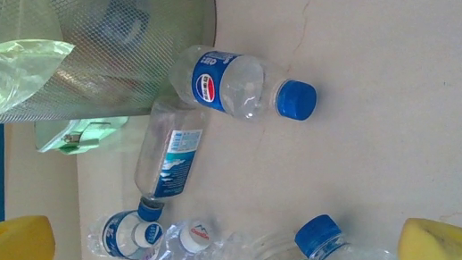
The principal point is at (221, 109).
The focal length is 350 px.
Prompt: How far is the blue-capped bottle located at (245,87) from the closed-fingertip point along each camera axis (x right, y down, z forward)? Report x, y, z in metres, measured from the fingertips.
Response: (0.019, -0.052, 0.197)

